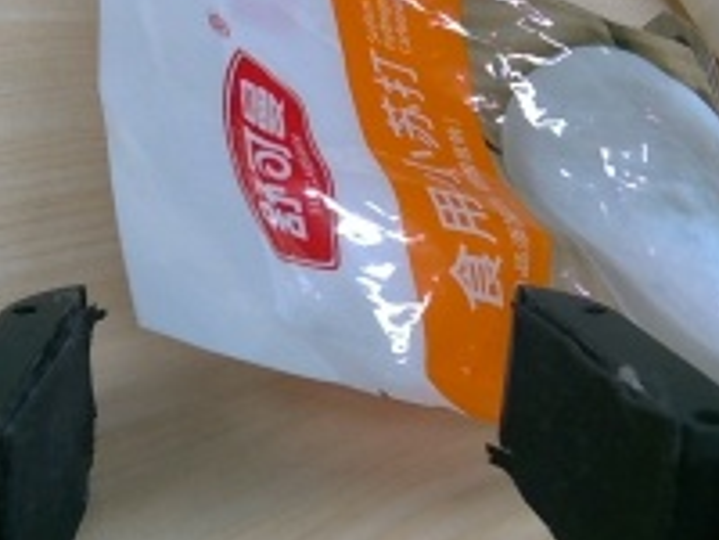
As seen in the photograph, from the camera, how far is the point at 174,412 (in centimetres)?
12.9

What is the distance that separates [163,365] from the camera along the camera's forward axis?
132 mm

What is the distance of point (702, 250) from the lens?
0.200 metres

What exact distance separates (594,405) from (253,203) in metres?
0.067

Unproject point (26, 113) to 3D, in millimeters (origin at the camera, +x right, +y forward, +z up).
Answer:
(-62, 139, 29)

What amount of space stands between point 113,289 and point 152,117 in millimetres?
31

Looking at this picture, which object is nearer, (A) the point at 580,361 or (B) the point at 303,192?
(A) the point at 580,361

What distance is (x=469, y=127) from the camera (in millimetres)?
183

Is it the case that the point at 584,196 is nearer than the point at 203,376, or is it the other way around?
the point at 203,376

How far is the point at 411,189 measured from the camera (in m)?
0.153

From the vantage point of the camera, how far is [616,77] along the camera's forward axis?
0.213 metres

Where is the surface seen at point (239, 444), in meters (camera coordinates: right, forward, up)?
(-0.021, 0.134, -0.030)

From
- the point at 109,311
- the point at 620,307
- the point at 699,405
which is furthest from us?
the point at 620,307

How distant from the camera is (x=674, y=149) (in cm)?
21.1

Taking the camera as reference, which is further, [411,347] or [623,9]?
[623,9]

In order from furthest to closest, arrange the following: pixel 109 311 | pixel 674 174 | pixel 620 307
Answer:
pixel 674 174 → pixel 620 307 → pixel 109 311

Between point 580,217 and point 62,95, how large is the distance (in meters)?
0.115

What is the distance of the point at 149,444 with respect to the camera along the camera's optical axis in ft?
0.406

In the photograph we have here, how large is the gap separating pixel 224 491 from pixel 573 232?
3.82 inches

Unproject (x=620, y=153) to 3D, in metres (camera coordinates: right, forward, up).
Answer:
(0.062, 0.201, 0.028)

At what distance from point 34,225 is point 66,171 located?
1.4 cm

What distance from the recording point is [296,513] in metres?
0.135
